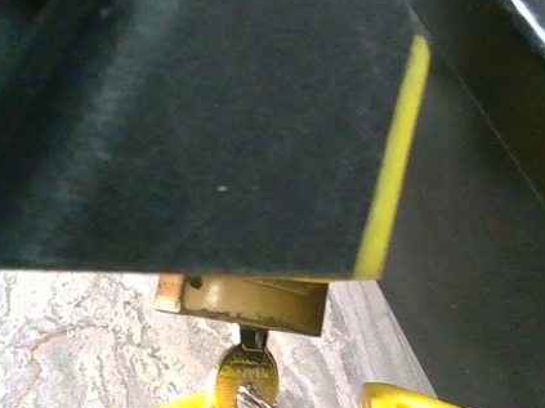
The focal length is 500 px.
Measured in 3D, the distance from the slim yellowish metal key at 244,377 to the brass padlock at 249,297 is 1.5 centimeters.
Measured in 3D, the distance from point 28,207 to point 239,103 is 1.9 centimeters.
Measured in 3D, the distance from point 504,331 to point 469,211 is 2.6 centimeters.
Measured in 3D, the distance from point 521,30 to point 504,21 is 0.3 centimeters.
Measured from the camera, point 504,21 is 7.8 centimeters away.
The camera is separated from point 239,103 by 4.3 centimeters.
